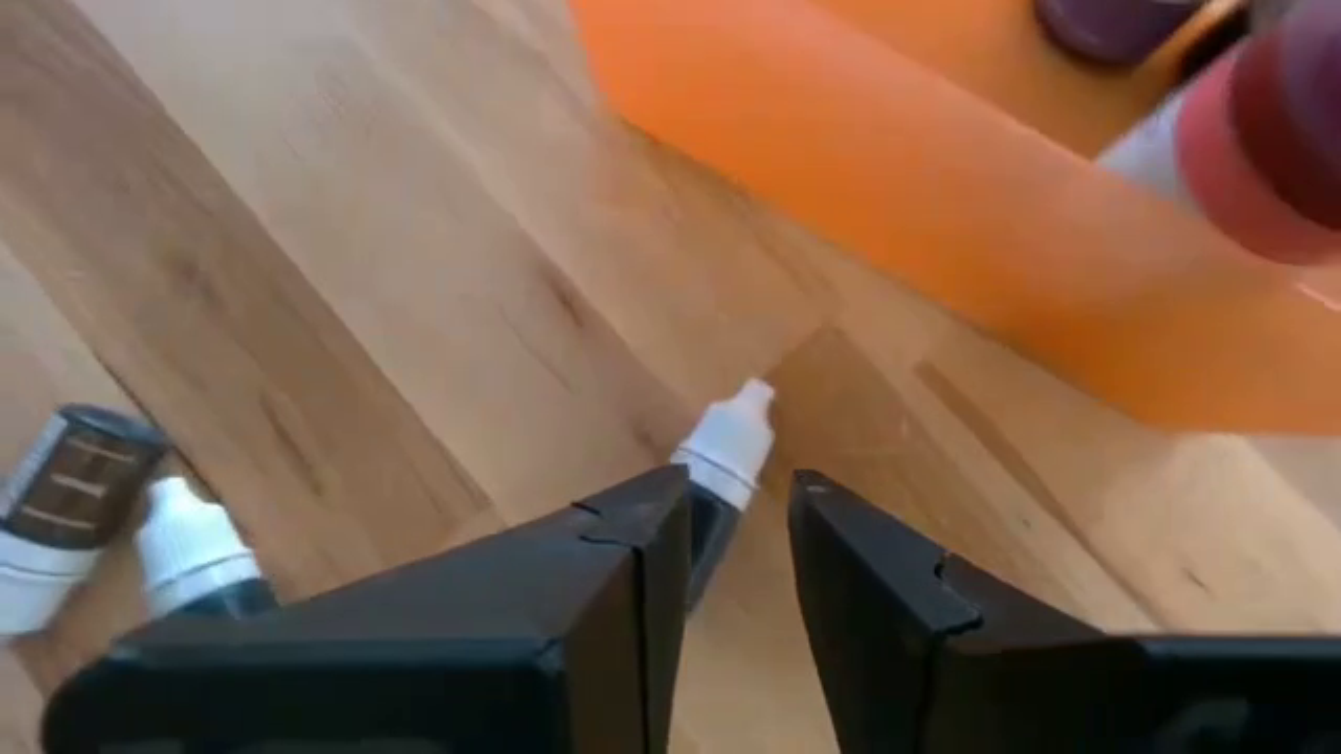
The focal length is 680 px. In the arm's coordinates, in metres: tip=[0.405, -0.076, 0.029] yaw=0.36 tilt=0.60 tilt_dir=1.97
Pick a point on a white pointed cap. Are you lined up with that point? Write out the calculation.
White pointed cap: at (734, 428)
Spot straight below the gripper: (742, 499)
Offset right in the picture ≈ -0.001 m
Offset up in the picture ≈ 0.013 m
Picture right, in the arm's axes = (cos(yaw), sin(yaw)) = (cos(0.36), sin(0.36)) = (0.936, 0.352)
Picture up, in the arm's axes = (-sin(yaw), cos(yaw)) = (-0.352, 0.936)
Move = offset right × picture right + offset up × picture up = -0.001 × (0.936, 0.352) + 0.013 × (-0.352, 0.936) = (-0.006, 0.012) m
Goal = tip + move = (0.405, -0.076) + (-0.006, 0.012) = (0.399, -0.064) m
Distance to move = √((-0.006)² + 0.012²) = 0.013 m
Lined up (within 0.02 m)? 0.013 < 0.02, so yes
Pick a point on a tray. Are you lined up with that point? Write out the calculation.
Tray: at (943, 191)
Spot straight below the gripper: (742, 499)
Offset right in the picture ≈ 0.034 m
Offset up in the picture ≈ 0.050 m
Picture right, in the arm's axes = (cos(yaw), sin(yaw)) = (cos(0.36), sin(0.36)) = (0.936, 0.352)
Picture up, in the arm's axes = (-sin(yaw), cos(yaw)) = (-0.352, 0.936)
Move = offset right × picture right + offset up × picture up = 0.034 × (0.936, 0.352) + 0.050 × (-0.352, 0.936) = (0.014, 0.059) m
Goal = tip + move = (0.405, -0.076) + (0.014, 0.059) = (0.419, -0.017) m
Distance to move = √(0.014² + 0.059²) = 0.061 m
Lined up (within 0.02 m)? 0.061 ≥ 0.02, so no
